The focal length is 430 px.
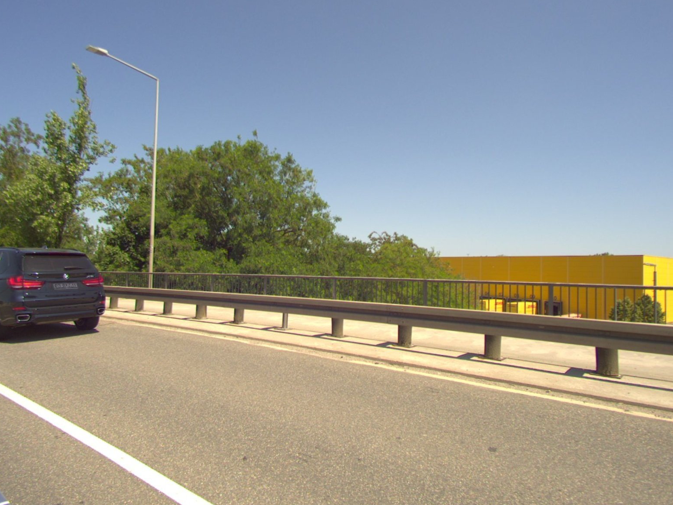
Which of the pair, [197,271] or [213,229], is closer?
[197,271]

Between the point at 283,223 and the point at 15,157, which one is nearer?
the point at 283,223

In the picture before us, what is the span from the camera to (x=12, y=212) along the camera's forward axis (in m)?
24.5

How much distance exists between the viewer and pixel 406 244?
112 ft

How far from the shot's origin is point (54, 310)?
7.00m

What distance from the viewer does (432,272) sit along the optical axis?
1372 inches

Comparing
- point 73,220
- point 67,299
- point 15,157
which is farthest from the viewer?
point 15,157

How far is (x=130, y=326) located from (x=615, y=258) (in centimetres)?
9241

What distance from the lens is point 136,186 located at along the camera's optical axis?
25871 mm

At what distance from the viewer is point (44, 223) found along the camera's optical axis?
19.6 meters

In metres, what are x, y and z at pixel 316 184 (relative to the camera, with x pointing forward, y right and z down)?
(24.31, -1.16, -3.69)

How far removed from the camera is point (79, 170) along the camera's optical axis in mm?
20341

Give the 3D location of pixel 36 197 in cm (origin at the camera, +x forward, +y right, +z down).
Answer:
(2009, -1451, -258)

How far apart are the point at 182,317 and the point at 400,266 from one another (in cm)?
2065

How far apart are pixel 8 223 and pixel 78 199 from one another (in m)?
6.69

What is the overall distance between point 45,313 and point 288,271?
13340mm

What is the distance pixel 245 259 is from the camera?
61.3 feet

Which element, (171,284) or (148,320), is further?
(171,284)

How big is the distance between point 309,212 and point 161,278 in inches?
351

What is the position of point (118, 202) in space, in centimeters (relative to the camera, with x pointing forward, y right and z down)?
(2526, -1313, -290)

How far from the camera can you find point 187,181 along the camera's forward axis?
61.2 feet

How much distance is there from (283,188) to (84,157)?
1064cm

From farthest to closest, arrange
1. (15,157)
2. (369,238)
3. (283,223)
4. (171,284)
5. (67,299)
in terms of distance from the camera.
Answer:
(369,238) > (15,157) > (283,223) > (171,284) > (67,299)
